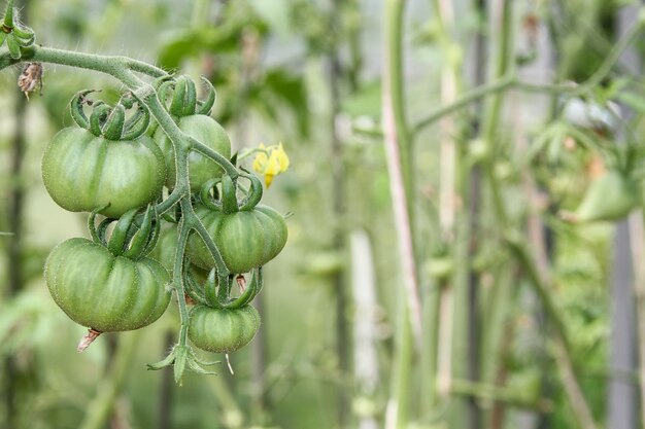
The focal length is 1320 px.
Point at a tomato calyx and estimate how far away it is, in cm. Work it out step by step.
Position in the image: (110, 116)
Opposite edges: (70, 109), (148, 123)
Span in pixels = sqrt((148 - 70)^2 + (123 - 109)^2) = 79 px
Actual span: about 3.7 cm
Distance = focal length * actual span / span in pixels = 1320 * 3.7 / 79 = 61.8 cm
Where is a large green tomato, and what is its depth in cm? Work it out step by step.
Position in the image: (105, 286)
Opposite edges: (44, 267), (167, 306)
Span in pixels = sqrt((167 - 44)^2 + (306 - 267)^2) = 129 px
Actual span: about 5.9 cm
Distance = focal length * actual span / span in pixels = 1320 * 5.9 / 129 = 60.4 cm
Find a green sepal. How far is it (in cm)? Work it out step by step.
Position in the image: (182, 362)
Opposite edges: (148, 363), (218, 362)
Span in pixels = sqrt((218 - 148)^2 + (363 - 362)^2) = 70 px
Actual span: about 3.2 cm
Distance = focal length * actual span / span in pixels = 1320 * 3.2 / 70 = 60.3 cm
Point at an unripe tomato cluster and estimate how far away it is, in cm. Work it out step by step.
Position in the image: (135, 230)
Opposite edges: (81, 93), (230, 350)
Span in pixels = sqrt((230 - 81)^2 + (350 - 93)^2) = 297 px
Actual span: about 13.8 cm
Distance = focal length * actual span / span in pixels = 1320 * 13.8 / 297 = 61.3 cm
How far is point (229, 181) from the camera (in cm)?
61.0
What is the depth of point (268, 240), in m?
0.625
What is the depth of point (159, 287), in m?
0.616
